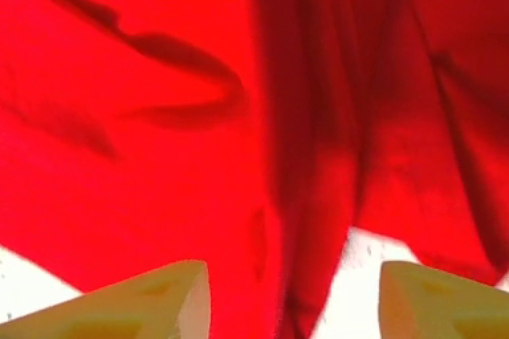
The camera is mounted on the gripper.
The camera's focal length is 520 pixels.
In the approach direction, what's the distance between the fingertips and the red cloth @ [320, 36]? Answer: About 6.9 centimeters, forward only.
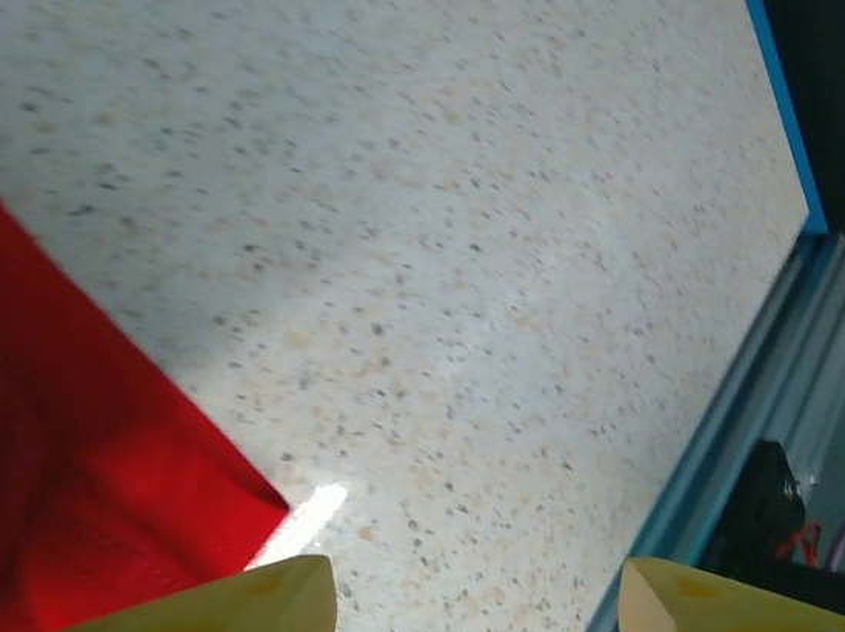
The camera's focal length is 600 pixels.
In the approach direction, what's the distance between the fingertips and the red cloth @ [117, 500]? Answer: About 3.7 centimeters, forward only.
